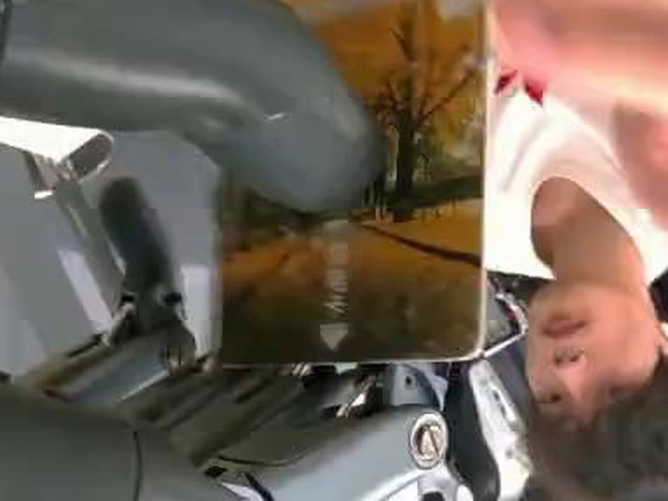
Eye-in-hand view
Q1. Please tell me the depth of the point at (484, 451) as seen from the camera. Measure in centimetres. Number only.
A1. 182.8

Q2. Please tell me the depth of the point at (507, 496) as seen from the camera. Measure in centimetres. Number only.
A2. 182.3

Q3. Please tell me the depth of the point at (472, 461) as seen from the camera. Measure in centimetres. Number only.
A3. 182.0

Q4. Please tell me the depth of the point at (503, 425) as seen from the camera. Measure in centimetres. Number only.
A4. 186.8

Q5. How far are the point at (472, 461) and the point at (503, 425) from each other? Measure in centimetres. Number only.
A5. 12.7

